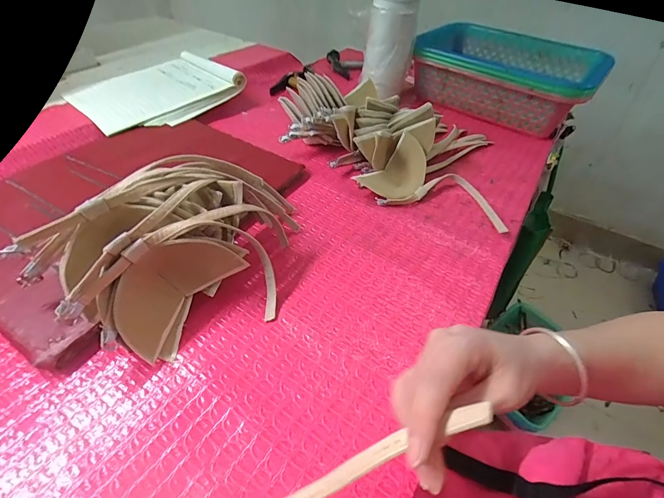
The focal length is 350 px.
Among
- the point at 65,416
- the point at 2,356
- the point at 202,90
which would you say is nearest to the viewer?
the point at 65,416

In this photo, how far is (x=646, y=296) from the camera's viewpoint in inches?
56.60

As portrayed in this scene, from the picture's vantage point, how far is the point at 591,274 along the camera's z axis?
4.971ft

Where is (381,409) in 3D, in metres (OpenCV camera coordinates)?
(0.044, 0.144, 0.317)

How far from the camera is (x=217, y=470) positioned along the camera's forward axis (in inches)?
10.89

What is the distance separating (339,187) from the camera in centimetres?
55.4

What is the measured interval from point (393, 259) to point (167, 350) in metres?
0.276

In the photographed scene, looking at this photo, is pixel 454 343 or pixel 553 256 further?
pixel 553 256

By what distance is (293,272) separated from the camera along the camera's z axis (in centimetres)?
42.6

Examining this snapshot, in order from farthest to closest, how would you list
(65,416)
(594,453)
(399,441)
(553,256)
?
1. (553,256)
2. (594,453)
3. (65,416)
4. (399,441)

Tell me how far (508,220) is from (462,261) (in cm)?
12.1

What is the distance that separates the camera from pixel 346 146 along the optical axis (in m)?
0.583

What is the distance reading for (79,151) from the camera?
549mm

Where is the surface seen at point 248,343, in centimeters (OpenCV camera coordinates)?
(-8.5, 9.5, 35.7)

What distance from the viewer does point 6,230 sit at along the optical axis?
0.420m

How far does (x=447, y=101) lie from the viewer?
74.2 cm

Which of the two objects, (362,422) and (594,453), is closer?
(362,422)

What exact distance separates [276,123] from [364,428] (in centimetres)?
59.2

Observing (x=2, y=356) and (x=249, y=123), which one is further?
(x=249, y=123)

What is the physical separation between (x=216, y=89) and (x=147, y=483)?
656 millimetres

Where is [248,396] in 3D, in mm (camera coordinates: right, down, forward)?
(-76, 133, 318)

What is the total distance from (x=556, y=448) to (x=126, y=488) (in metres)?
0.470

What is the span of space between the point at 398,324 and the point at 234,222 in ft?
0.696
